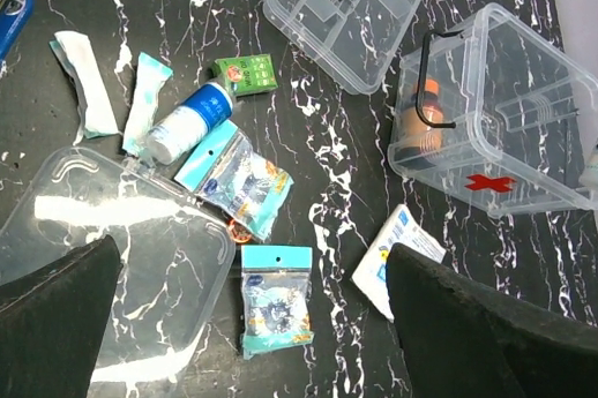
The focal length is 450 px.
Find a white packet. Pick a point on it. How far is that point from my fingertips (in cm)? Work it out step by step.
Where the fingertips would meet: at (249, 251), depth ≈ 14.9 cm
White packet: at (76, 58), depth ≈ 35.6 cm
Ahead = object depth - fingertip depth = 35.6 - 14.9 = 20.7 cm
Right of the fingertips ≈ -13.9 cm
Down from the fingertips ≈ -12.6 cm
Distance = √(ahead² + right² + down²) = √(20.7² + (-13.9)² + (-12.6)²) = 27.9 cm
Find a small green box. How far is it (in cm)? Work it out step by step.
Position in the image: (248, 74)
Edges: (242, 57), (247, 95)
Apparent span = √((247 - 242)² + (95 - 57)²) = 38 px
Physical span ≈ 3.5 cm
Depth = focal length · physical span / apparent span = 450 · 3.5 / 38 = 41.4 cm
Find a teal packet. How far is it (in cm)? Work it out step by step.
Position in the image: (277, 271)
Edges: (277, 246), (277, 348)
Apparent span = 348 - 246 = 102 px
Physical span ≈ 9.0 cm
Depth = focal length · physical span / apparent span = 450 · 9.0 / 102 = 39.7 cm
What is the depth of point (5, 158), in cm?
33.5
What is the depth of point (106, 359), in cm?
34.5
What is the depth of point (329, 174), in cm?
47.2
